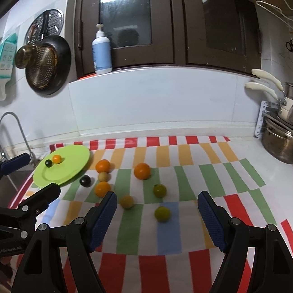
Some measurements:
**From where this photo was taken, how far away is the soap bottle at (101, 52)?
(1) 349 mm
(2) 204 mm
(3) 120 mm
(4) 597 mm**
1

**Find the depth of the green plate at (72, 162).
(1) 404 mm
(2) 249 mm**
1

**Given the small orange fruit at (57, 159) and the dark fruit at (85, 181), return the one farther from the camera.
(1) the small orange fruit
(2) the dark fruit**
1

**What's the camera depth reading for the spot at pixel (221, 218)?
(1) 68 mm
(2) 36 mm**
1

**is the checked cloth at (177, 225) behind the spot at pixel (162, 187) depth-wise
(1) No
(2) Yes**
1

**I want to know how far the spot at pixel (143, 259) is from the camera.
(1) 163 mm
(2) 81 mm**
1

